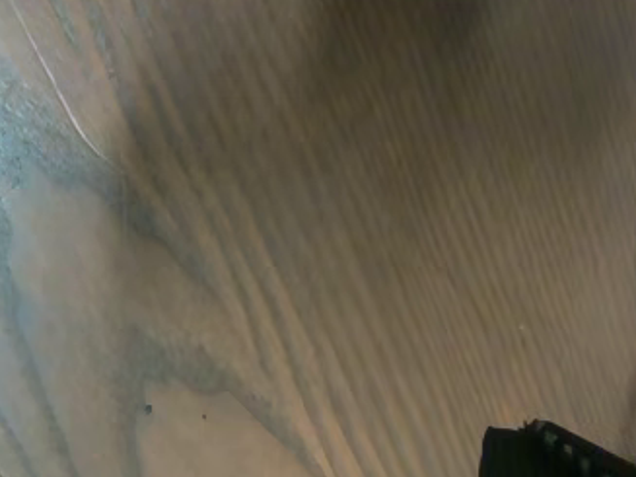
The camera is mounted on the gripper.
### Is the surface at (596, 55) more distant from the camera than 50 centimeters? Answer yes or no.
no

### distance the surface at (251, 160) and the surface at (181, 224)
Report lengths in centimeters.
Somewhere around 3.2 centimeters.

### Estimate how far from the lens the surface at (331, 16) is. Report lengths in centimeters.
Close to 20.8 centimeters.

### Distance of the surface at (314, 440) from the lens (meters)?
It's about 0.246 meters away.

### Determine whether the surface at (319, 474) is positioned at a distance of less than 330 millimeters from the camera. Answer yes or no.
yes

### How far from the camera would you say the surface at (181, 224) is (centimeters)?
The camera is 20.7 centimeters from the surface at (181, 224).

